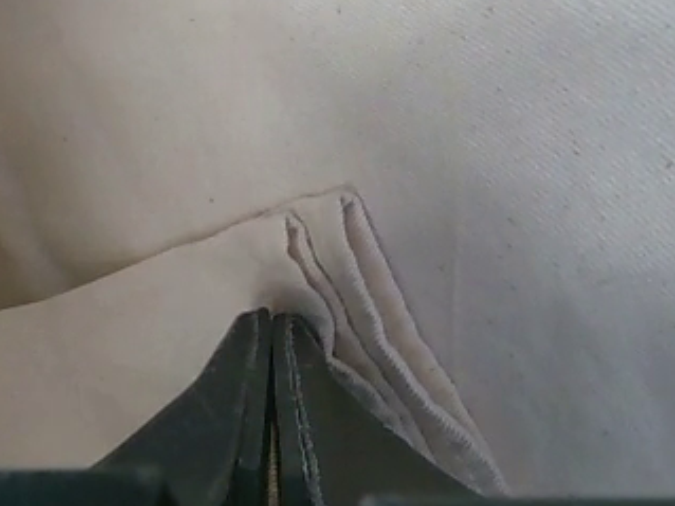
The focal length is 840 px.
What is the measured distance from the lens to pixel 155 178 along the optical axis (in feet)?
0.491

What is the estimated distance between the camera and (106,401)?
159 millimetres

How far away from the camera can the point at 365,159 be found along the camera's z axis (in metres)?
0.120

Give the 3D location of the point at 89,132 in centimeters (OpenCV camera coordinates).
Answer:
(-4.7, -2.3, 15.5)

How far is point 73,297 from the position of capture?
0.162m

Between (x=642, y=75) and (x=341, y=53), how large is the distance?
0.041 metres

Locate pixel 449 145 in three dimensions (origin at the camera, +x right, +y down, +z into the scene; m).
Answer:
(0.014, -0.014, 0.110)

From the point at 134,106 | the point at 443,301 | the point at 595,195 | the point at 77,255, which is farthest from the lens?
the point at 77,255

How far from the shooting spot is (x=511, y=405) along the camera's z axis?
12.0 centimetres

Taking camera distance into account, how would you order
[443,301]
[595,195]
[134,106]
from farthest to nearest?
1. [134,106]
2. [443,301]
3. [595,195]

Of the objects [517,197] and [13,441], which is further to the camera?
[13,441]

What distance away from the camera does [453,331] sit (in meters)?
0.122

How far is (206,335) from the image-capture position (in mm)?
147

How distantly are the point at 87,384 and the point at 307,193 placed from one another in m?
0.063

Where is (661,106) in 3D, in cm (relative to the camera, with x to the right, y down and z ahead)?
(3.4, -1.6, 9.0)

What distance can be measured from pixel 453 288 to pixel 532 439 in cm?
2.4

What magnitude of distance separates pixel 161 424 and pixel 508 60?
5.8cm

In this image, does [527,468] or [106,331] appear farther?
[106,331]

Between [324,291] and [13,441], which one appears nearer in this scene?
[324,291]

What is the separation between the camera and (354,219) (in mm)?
123

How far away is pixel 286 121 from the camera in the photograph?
0.127 meters

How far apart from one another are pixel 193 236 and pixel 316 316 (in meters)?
0.031

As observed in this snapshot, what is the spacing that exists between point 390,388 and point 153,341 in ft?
0.158
